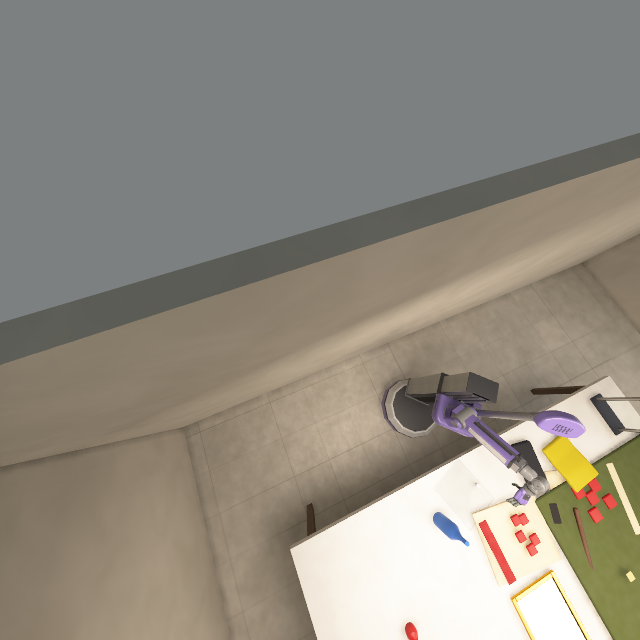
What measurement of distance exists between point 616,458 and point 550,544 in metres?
0.971

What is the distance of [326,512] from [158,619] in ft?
4.722

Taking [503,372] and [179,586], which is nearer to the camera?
[179,586]

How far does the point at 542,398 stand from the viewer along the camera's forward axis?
2.969m

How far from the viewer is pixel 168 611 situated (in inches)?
62.82

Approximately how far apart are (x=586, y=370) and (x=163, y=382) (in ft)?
15.264

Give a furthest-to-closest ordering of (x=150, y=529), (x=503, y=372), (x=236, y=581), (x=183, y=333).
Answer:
(x=503, y=372), (x=236, y=581), (x=150, y=529), (x=183, y=333)

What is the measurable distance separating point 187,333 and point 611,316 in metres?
5.294

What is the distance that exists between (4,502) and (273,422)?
190.0cm

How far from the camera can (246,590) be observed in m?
2.218

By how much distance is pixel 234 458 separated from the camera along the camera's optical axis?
8.368 feet

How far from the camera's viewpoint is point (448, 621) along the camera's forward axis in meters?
1.676

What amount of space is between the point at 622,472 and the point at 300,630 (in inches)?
123.17

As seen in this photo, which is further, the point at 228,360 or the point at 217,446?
the point at 217,446

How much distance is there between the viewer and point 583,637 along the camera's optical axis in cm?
169.2

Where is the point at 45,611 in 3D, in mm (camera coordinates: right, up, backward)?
(-1162, -1234, -1013)

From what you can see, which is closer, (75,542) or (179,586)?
(75,542)

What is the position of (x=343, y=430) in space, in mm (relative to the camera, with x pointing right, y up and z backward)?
(266, -1250, -2707)

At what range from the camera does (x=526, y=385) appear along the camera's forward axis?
300.8 centimetres

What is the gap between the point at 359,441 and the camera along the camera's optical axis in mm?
2681

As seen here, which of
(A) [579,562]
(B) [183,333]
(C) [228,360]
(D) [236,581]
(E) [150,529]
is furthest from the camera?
(D) [236,581]

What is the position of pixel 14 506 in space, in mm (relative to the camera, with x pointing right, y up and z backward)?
(-1324, -808, -1037)

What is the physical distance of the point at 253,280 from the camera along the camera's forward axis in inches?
19.08
